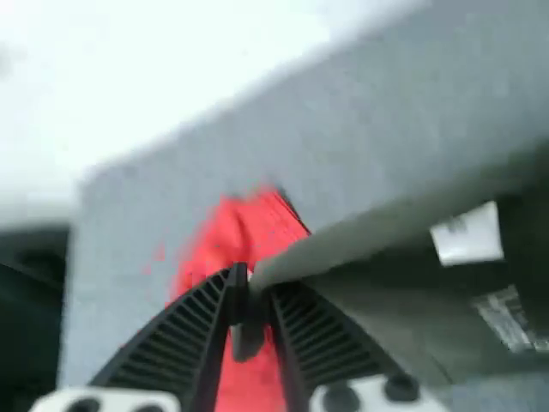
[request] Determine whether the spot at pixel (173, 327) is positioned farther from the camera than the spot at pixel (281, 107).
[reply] no
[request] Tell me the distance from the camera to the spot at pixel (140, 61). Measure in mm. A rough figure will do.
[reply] 488 mm, roughly.
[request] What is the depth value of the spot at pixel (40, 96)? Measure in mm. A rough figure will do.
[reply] About 515 mm.
